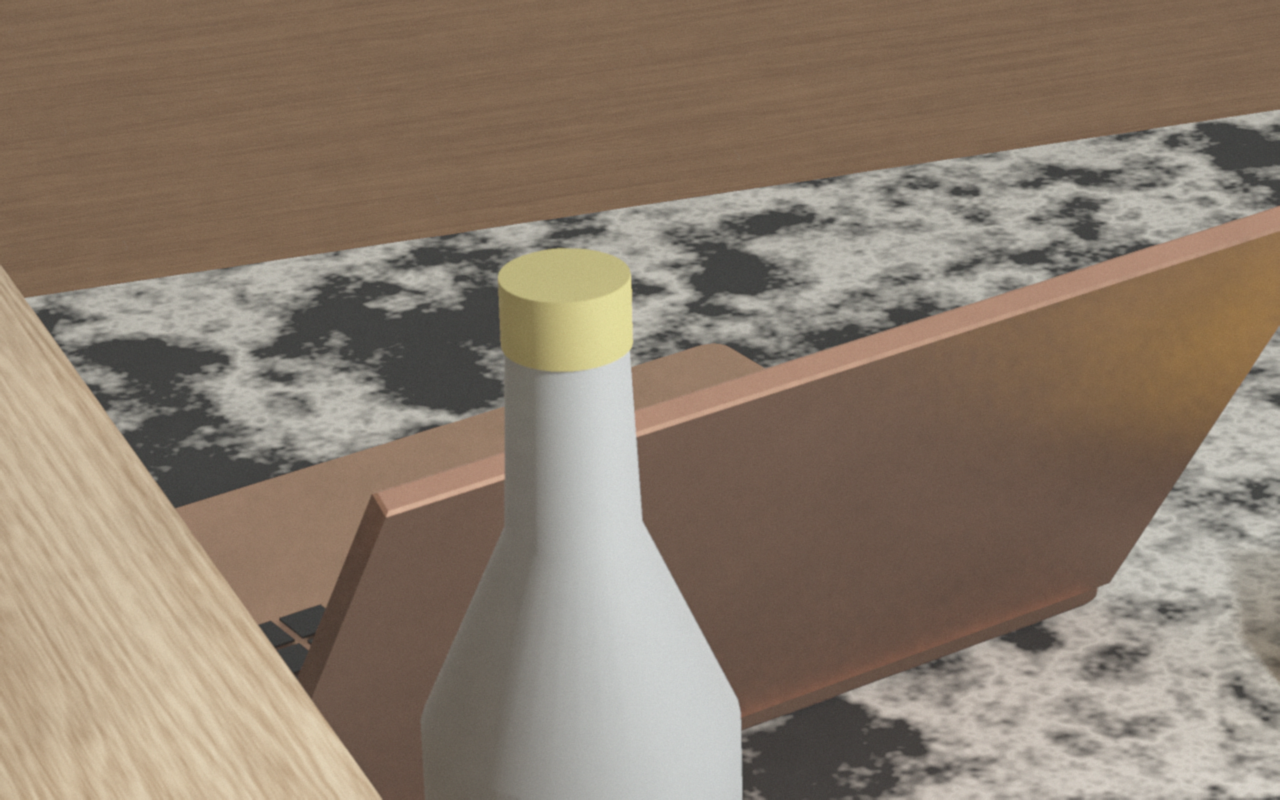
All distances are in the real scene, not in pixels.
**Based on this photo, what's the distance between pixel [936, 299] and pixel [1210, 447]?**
16 centimeters

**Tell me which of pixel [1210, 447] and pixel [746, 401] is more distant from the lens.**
pixel [1210, 447]

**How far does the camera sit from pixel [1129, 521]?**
140 centimeters

